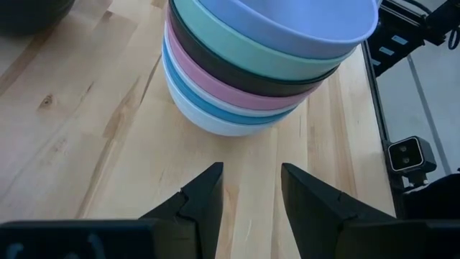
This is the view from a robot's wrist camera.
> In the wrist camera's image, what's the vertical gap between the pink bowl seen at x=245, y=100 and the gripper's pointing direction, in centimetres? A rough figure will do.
up by 2 cm
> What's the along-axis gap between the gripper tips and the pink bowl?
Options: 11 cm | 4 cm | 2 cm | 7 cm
7 cm
